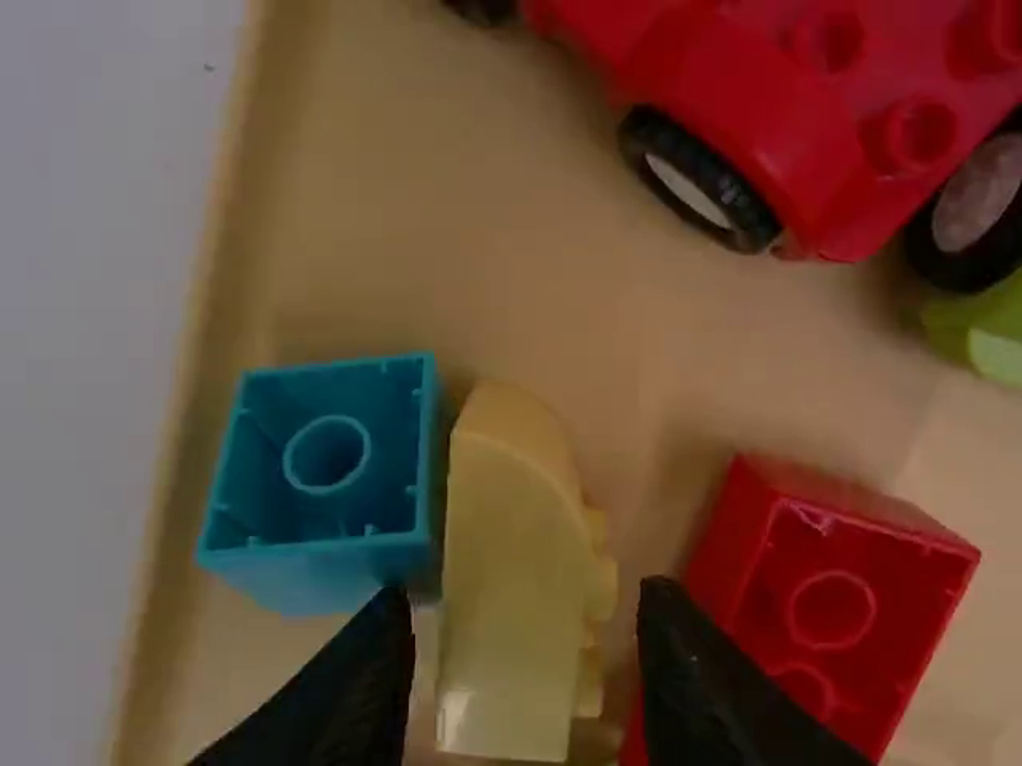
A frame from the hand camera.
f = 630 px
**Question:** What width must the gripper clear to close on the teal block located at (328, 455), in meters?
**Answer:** approximately 0.031m

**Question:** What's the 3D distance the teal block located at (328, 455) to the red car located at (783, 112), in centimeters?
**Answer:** approximately 7.6cm

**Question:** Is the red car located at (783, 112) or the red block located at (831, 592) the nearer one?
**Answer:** the red car

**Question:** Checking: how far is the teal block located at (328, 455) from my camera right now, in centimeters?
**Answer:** approximately 9.3cm

